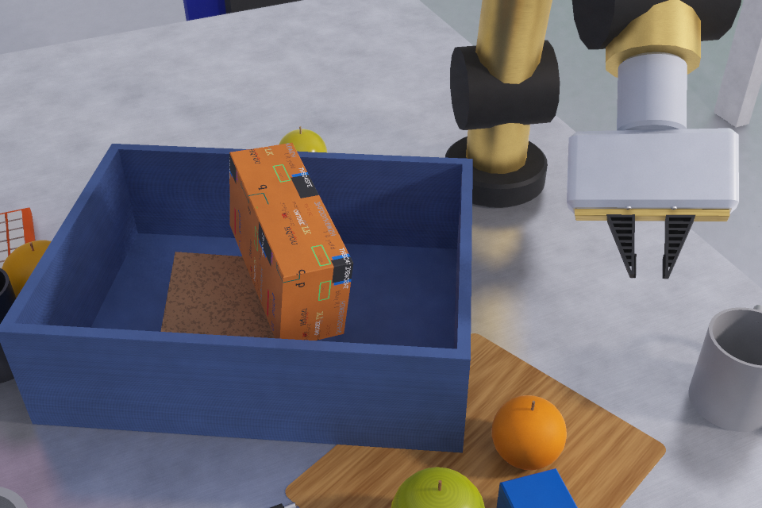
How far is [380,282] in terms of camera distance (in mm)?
959

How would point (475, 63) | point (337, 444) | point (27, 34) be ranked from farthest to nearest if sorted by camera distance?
point (27, 34) → point (475, 63) → point (337, 444)

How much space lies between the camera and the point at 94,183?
905 mm

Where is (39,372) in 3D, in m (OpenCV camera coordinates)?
(-0.300, 0.104, 0.763)

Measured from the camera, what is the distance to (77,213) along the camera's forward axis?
86.4 centimetres

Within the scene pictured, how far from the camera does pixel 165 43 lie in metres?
1.437

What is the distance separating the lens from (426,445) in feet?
2.558

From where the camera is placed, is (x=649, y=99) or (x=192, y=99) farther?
(x=192, y=99)

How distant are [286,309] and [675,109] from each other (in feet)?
1.155

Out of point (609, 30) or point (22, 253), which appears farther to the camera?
point (22, 253)

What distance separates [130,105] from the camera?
127.5 cm

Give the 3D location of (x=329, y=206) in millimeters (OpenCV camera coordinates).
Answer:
(-58, -53, 982)

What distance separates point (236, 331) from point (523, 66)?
1.460 feet

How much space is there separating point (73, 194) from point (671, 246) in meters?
0.750

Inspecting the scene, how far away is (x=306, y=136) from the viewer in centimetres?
109.4

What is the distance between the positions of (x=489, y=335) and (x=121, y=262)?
0.421 m

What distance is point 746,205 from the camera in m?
2.491
